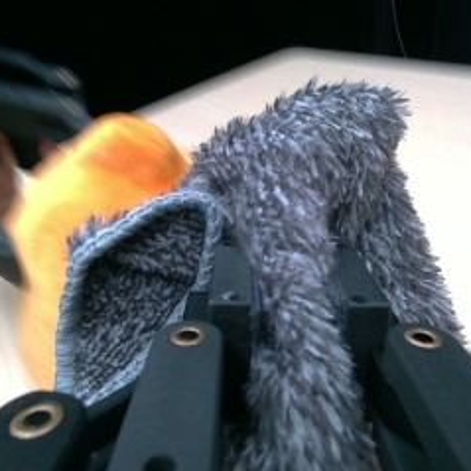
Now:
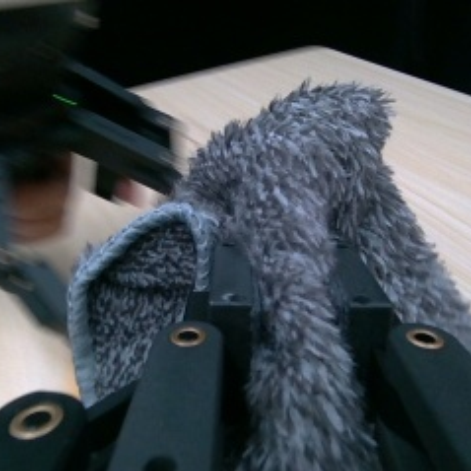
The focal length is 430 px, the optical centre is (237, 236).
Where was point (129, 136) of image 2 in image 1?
moved
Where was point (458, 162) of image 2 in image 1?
[437, 131]
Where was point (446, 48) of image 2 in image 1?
[429, 31]
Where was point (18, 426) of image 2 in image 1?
on the gripper
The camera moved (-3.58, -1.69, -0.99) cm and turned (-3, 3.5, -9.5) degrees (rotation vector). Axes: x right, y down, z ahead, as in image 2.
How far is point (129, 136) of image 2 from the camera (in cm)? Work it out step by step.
In image 1: it moved, so can't triangulate
Depth by eye ≈ 19.3 cm
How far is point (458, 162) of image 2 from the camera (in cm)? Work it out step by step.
In image 1: (437, 131)
Lens distortion: small
With the camera's turn undone = (437, 131) rotated by (3, -3.5, 9.5) degrees = (424, 142)
Disparity in x = 424 - 458 = -34 px
Pixels from centre = 424 - 237 = 187 px
Depth = (focal length * move right - pixels from centre * move ahead) / disparity = (430 * (-3.58) - 187 * (-0.99)) / (-34) = (-1539.4 - (-185.13)) / (-34) = -1354.27 / (-34) = 39.8 cm
